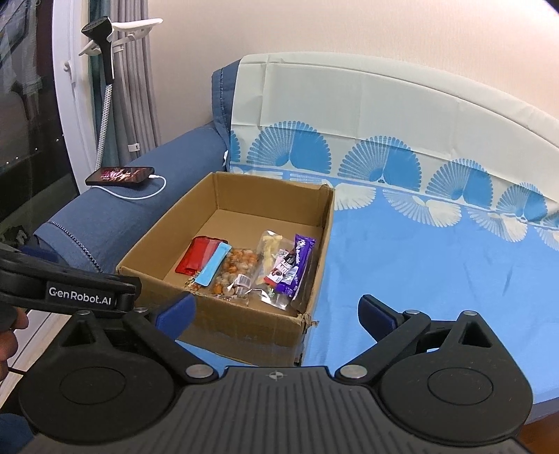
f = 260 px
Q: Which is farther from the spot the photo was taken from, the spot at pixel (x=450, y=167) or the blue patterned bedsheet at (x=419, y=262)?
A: The spot at pixel (x=450, y=167) is farther.
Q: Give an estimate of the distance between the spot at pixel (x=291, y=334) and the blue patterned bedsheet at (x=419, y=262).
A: They're about 39 cm apart.
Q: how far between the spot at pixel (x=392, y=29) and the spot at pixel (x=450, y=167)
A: About 52 cm apart.
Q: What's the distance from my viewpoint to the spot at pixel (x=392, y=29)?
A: The depth is 63 cm.
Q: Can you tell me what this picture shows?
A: An open cardboard box with several packaged items inside sits on a blue surface with a fan-like pattern, with black gripper parts in the foreground.
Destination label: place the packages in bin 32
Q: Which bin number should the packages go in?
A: Bin 32
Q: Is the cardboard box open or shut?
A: Open
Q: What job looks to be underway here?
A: Packing or unpacking a cardboard box
